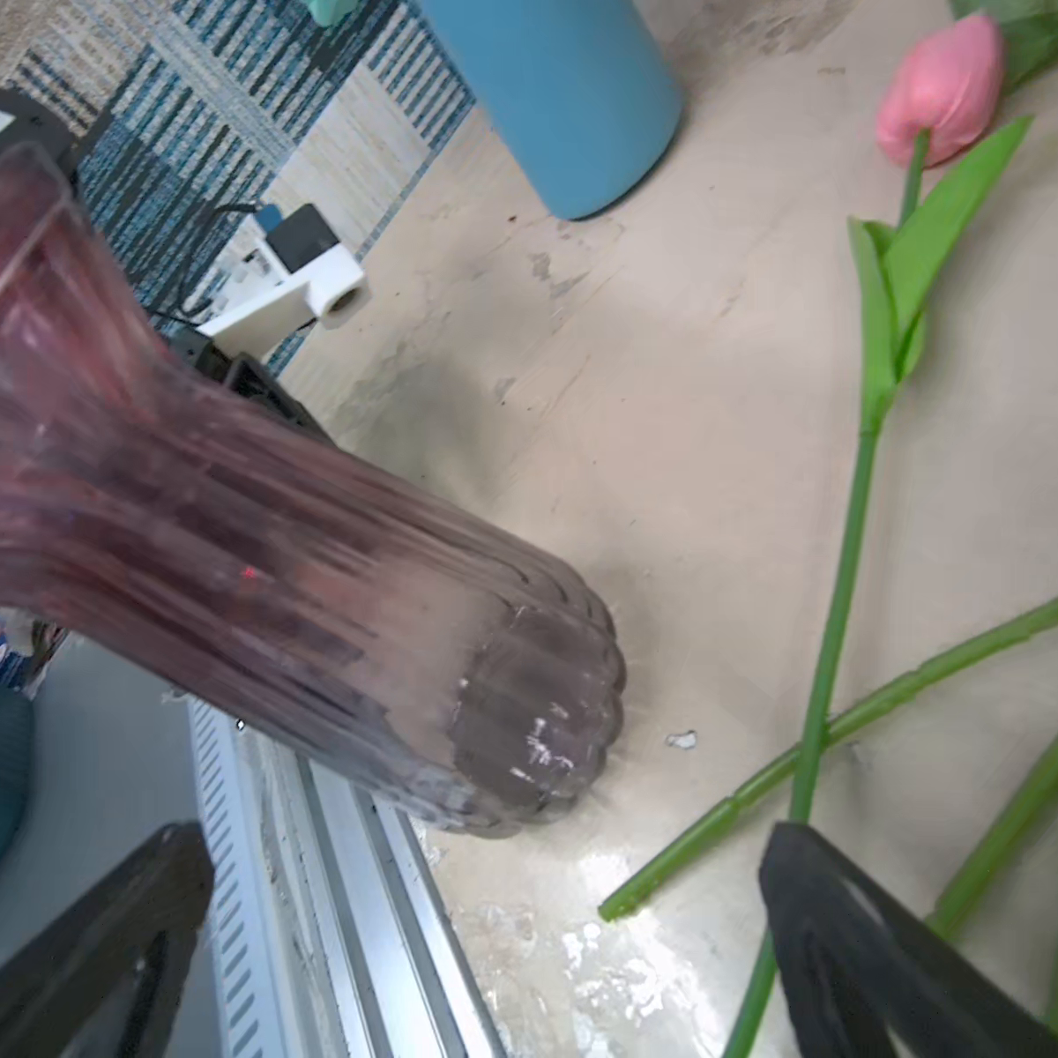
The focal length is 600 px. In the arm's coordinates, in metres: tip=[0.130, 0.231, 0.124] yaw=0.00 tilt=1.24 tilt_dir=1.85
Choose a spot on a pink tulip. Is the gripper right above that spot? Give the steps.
Pink tulip: at (942, 97)
Spot straight below the gripper: (745, 942)
Error right in the image ~ 0.145 m
Error up in the image ~ 0.227 m
Image right, in the arm's axes = (cos(yaw), sin(yaw)) = (cos(0.00), sin(0.00)) = (1.000, 0.000)
Image up, in the arm's axes = (-sin(yaw), cos(yaw)) = (0.000, 1.000)
Move = error right * image right + error up * image up = 0.145 * (1.000, 0.000) + 0.227 * (0.000, 1.000) = (0.145, 0.227) m
Target = tip + move = (0.130, 0.231) + (0.145, 0.227) = (0.275, 0.458) m
Length of the move = sqrt(0.145**2 + 0.227**2) = 0.269 m
Lined up (within 0.02 m)? 0.269 >= 0.02, so no
